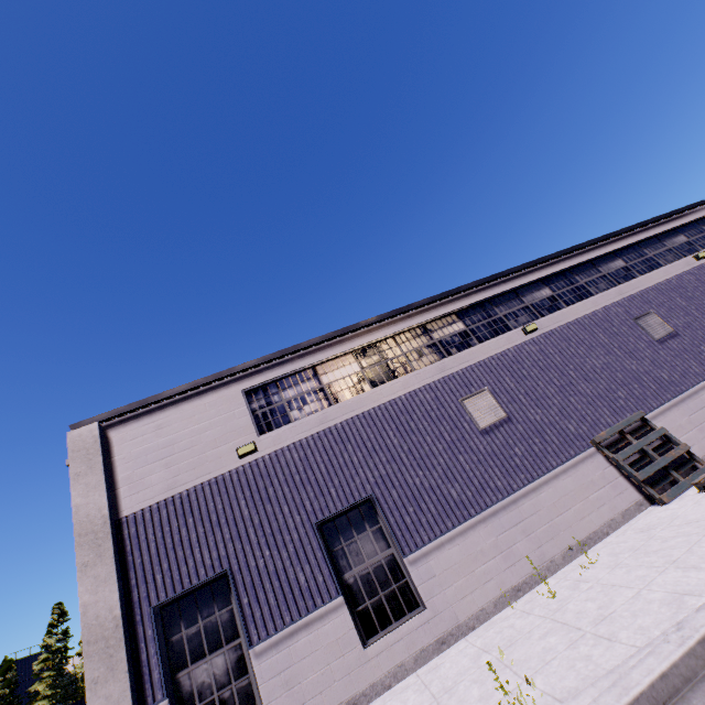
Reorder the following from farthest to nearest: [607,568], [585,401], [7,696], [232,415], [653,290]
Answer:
[7,696] → [653,290] → [585,401] → [232,415] → [607,568]

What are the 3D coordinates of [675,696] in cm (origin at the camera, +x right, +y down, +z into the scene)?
(308, 327, 335)

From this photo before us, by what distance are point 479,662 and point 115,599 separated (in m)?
6.89

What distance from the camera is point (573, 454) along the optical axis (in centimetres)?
938

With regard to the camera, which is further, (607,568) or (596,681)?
(607,568)

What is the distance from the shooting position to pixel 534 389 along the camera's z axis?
10.4 metres

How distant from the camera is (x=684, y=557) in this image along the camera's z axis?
5.36 meters

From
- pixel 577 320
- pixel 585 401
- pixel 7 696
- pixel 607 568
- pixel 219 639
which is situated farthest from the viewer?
pixel 7 696

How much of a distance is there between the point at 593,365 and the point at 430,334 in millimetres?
5093

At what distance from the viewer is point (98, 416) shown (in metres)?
9.01

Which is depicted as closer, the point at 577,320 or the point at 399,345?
the point at 399,345

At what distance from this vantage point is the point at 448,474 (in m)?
8.90

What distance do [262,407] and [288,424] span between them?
928mm

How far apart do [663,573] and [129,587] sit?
9582mm

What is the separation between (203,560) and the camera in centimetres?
760

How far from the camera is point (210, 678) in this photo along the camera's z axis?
6.71 metres

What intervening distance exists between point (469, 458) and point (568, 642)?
4.47m

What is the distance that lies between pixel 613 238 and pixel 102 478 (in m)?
19.2

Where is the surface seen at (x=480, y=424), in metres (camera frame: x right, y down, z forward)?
(3.52, 1.98, 9.66)

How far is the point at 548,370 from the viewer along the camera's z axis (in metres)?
10.8

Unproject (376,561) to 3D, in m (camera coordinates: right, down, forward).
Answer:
(0.53, 4.69, 7.91)

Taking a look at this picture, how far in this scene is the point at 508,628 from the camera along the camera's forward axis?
252 inches

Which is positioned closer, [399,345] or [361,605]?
[361,605]
